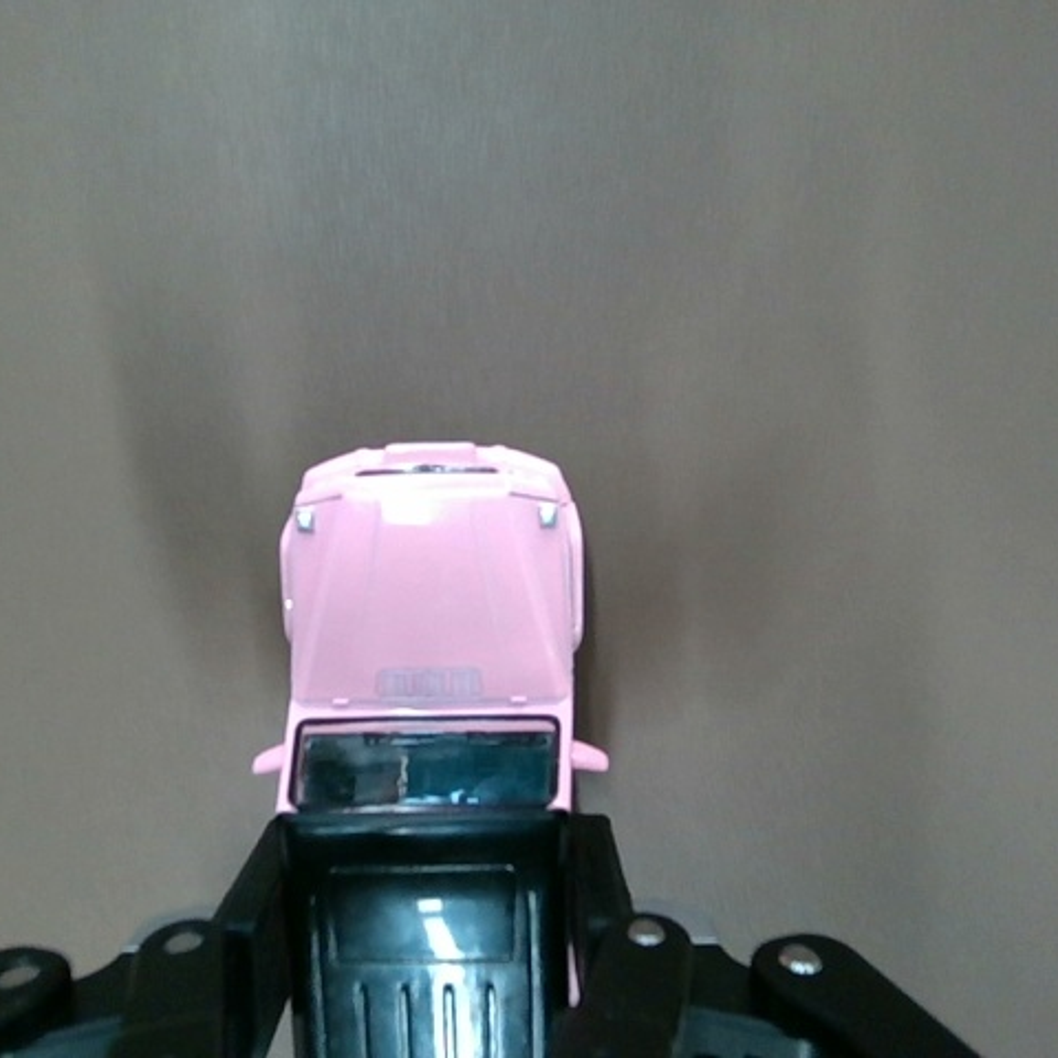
- Edge to edge, how wide is the pink jeep toy at (430, 556)?
- 4.6 centimetres
